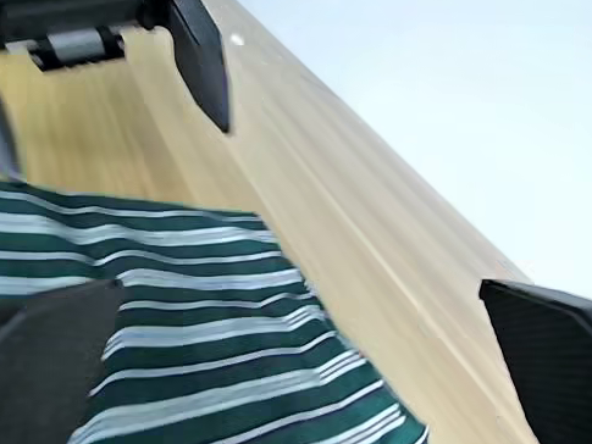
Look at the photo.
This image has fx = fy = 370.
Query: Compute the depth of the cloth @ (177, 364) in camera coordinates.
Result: 17.7cm
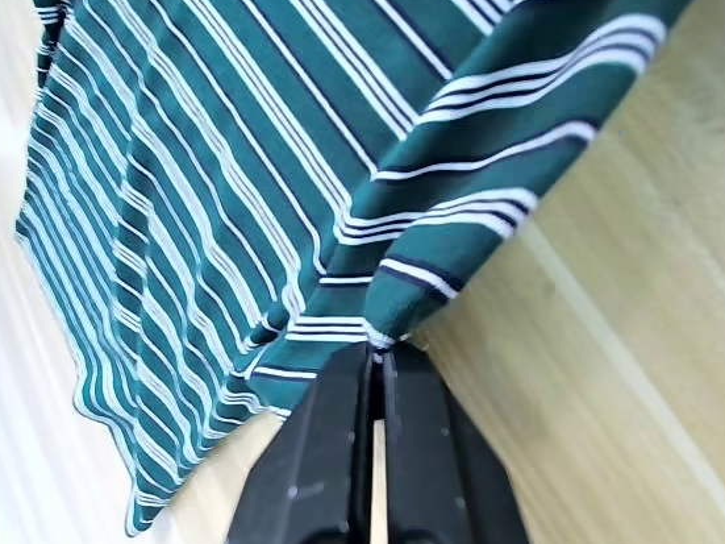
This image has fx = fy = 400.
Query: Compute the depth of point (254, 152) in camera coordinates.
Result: 15.7cm
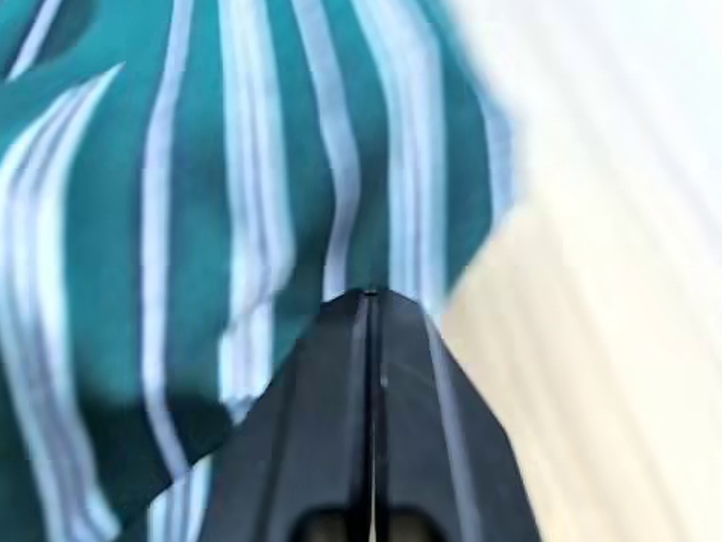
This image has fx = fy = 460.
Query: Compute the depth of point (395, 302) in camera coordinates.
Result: 7.5cm
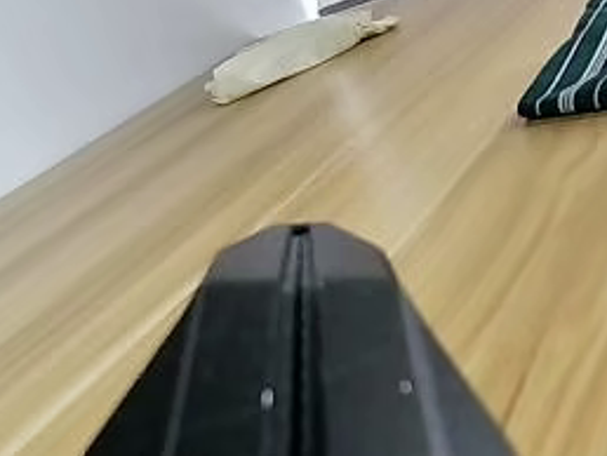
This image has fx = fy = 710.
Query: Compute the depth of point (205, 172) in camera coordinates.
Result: 56.3cm
